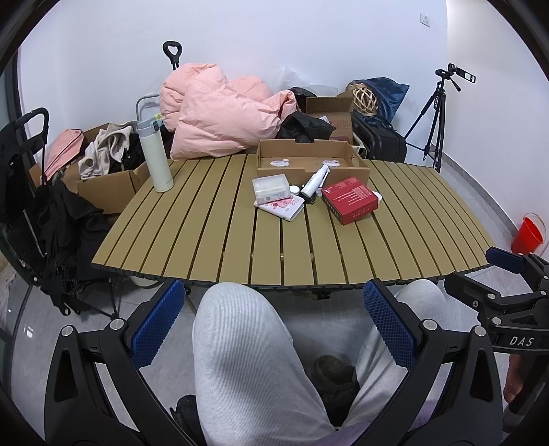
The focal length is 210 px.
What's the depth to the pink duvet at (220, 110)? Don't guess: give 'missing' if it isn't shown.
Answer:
Around 62.2 cm.
